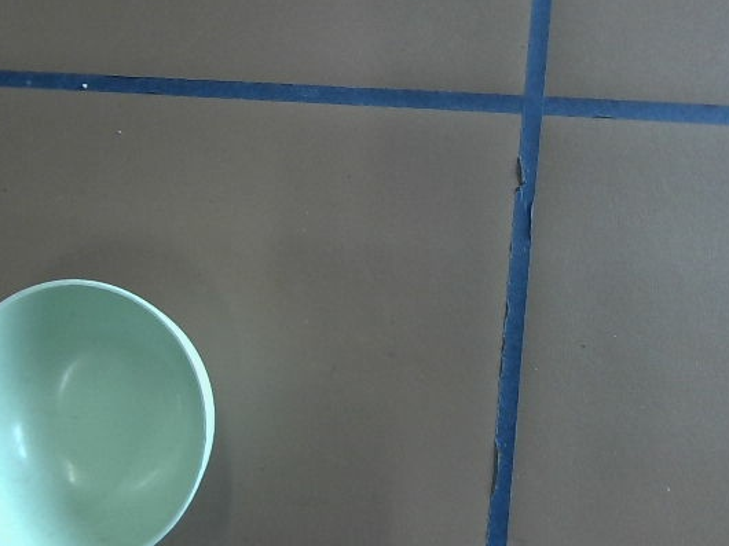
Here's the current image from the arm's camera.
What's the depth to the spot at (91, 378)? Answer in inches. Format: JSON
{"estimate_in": 13.3}

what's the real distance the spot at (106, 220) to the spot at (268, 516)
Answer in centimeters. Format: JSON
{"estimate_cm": 18.7}

